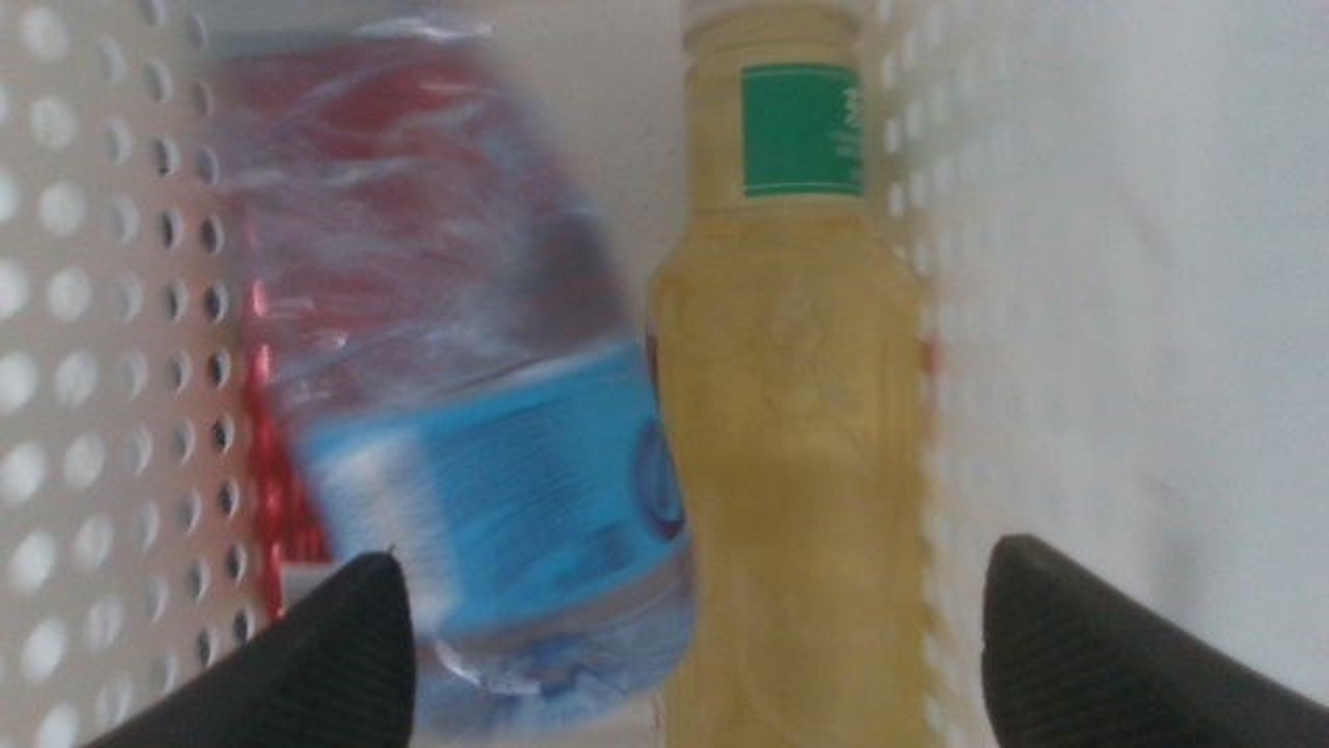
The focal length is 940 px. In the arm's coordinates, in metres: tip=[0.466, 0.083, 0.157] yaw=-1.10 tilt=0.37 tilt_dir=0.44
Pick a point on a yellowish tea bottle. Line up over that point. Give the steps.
Yellowish tea bottle: pixel (790, 416)
Spot straight below the gripper: (690, 518)
Gap right in the picture ≈ 0.023 m
Gap up in the picture ≈ 0.017 m
Picture right, in the arm's axes = (cos(yaw), sin(yaw)) = (cos(-1.10), sin(-1.10)) = (0.454, -0.891)
Picture up, in the arm's axes = (-sin(yaw), cos(yaw)) = (0.891, 0.454)
Move = gap right × picture right + gap up × picture up = 0.023 × (0.454, -0.891) + 0.017 × (0.891, 0.454) = (0.026, -0.013) m
Target = tip + move = (0.466, 0.083) + (0.026, -0.013) = (0.492, 0.070) m
Length of the move = √(0.026² + (-0.013)²) = 0.029 m
Lined up before the move (within 0.02 m)? 0.029 ≥ 0.02, so no
